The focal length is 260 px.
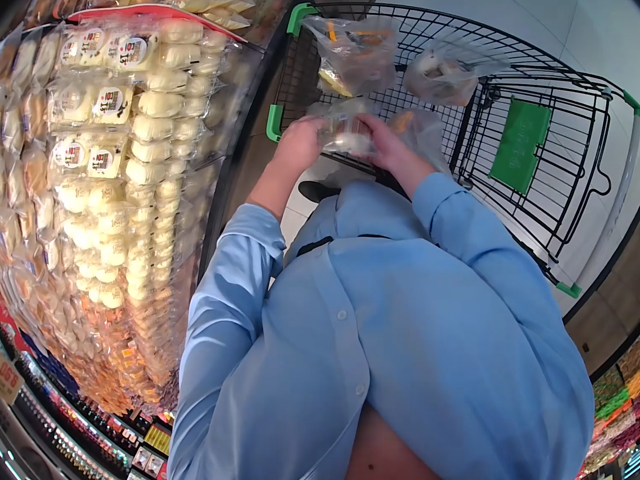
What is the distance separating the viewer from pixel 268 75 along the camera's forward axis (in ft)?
1.808

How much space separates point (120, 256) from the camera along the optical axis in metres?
0.388

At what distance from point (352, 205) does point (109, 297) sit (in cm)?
61.4

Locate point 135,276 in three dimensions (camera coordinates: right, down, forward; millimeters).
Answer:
(-442, 80, 498)

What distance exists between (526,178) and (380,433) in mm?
694

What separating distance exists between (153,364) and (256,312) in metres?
0.749

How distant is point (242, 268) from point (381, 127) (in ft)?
1.226

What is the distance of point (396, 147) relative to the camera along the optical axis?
0.453m

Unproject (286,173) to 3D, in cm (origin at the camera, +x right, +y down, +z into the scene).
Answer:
(-5.4, -10.7, 40.7)

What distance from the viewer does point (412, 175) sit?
433mm

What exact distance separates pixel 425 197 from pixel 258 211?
0.261 meters

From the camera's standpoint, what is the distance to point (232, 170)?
703mm

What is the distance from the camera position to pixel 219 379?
0.229m

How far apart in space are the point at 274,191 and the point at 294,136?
124 mm

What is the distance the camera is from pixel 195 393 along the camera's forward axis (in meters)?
0.215

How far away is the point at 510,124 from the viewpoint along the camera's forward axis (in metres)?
0.549

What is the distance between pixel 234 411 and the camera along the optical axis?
18.3 centimetres

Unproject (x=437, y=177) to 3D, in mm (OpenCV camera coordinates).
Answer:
(190, -103, 380)
